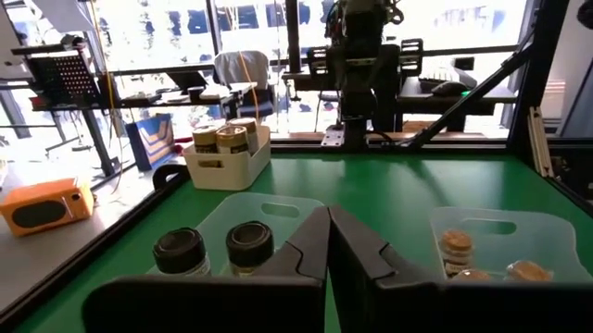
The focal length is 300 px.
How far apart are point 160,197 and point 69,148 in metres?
3.946

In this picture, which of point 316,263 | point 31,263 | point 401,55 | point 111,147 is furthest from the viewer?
point 111,147

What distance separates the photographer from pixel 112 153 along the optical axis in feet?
9.971

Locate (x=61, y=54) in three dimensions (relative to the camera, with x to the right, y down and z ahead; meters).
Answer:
(-1.638, -0.797, 2.046)

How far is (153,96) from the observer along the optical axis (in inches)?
84.21

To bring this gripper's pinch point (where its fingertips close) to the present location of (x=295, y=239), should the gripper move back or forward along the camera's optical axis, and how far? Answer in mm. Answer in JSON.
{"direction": "back", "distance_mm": 33}

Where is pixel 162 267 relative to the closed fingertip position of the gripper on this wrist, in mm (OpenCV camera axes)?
(-132, 68, 156)

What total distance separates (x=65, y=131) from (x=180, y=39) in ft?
6.227

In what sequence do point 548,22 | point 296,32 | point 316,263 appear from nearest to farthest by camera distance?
point 316,263
point 548,22
point 296,32

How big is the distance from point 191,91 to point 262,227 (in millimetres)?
2047

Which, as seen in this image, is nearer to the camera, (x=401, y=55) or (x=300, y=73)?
(x=401, y=55)

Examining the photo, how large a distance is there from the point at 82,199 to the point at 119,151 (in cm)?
110.4

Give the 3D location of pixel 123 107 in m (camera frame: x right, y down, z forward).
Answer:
(-1.270, -0.449, 2.156)

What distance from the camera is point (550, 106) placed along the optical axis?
8.947 ft

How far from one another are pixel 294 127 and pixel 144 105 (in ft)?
5.319

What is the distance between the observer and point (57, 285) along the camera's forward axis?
37.6cm

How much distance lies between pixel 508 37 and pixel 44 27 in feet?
16.161

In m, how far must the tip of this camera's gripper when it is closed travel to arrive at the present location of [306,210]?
0.285

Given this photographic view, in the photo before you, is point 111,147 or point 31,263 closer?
point 31,263

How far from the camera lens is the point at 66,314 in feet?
1.121

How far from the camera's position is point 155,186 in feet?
2.115

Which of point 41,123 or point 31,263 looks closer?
point 31,263

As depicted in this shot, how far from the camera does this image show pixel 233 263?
0.894 ft

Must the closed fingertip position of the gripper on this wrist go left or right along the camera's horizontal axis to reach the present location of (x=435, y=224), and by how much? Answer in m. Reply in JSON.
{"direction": "right", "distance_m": 0.142}

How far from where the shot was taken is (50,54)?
6.776 ft

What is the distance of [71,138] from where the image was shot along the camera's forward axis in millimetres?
3668

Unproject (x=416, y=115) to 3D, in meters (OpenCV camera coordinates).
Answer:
(0.397, -0.185, 1.015)
